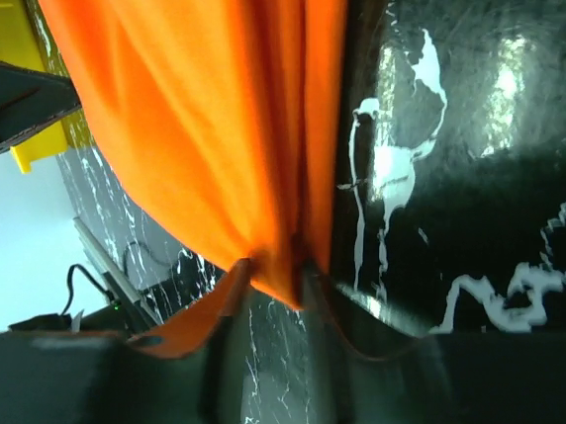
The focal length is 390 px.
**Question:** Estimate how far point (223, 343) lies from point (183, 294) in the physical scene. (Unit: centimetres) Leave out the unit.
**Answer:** 25.2

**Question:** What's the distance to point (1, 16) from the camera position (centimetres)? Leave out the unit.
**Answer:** 41.0

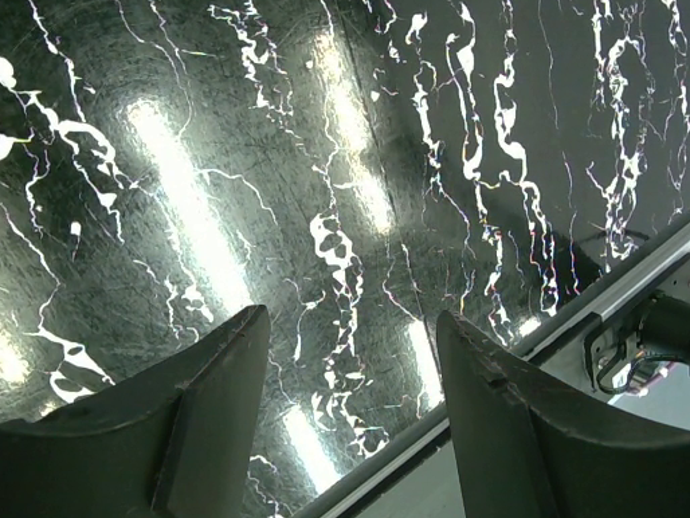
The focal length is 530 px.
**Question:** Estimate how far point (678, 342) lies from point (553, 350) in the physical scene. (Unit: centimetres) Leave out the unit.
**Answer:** 13.7

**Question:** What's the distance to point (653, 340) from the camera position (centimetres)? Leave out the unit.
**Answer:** 54.2

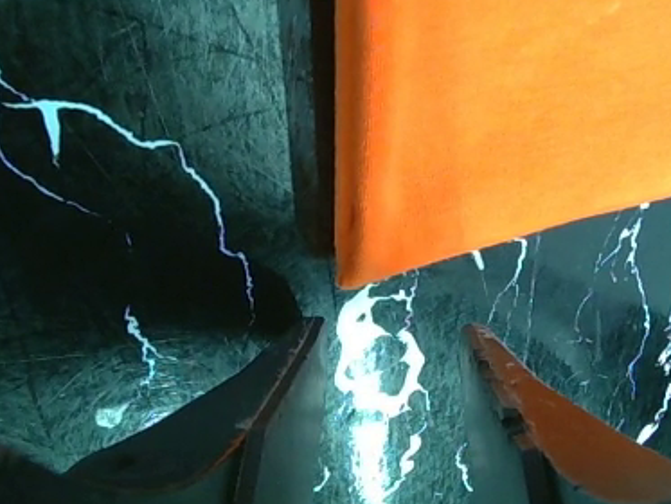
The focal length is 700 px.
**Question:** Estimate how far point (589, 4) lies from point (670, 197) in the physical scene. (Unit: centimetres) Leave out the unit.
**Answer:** 9.3

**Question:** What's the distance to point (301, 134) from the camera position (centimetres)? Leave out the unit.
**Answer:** 13.4

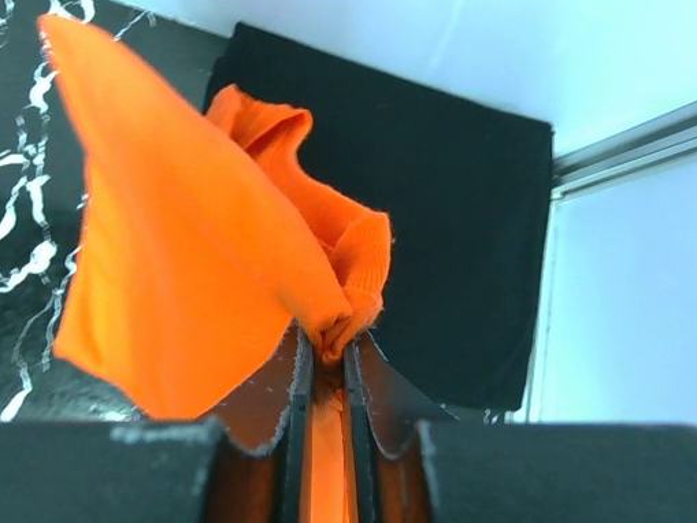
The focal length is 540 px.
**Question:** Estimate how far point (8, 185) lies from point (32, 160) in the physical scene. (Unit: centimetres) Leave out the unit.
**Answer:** 2.1

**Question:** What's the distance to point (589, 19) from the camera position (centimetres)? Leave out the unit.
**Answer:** 31.8

